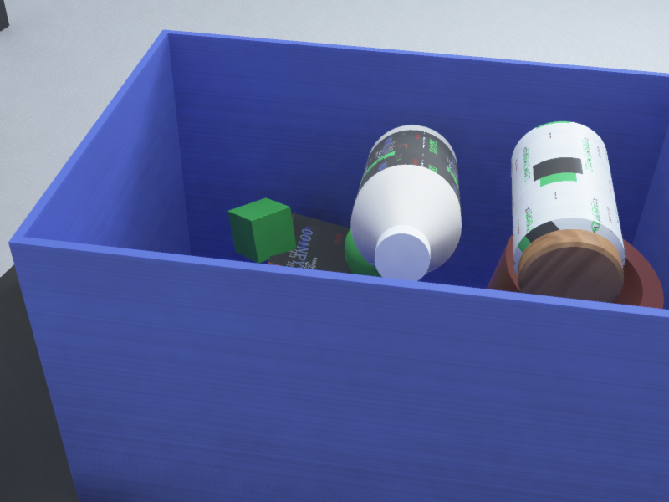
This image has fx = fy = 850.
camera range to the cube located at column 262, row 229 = 63 centimeters
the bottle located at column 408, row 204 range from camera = 48 centimeters
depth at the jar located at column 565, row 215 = 47 centimeters
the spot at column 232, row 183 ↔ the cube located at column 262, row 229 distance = 9 centimeters
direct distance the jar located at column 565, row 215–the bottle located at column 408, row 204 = 9 centimeters
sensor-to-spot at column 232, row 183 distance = 70 centimeters
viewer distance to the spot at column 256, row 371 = 46 centimeters
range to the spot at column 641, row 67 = 274 centimeters
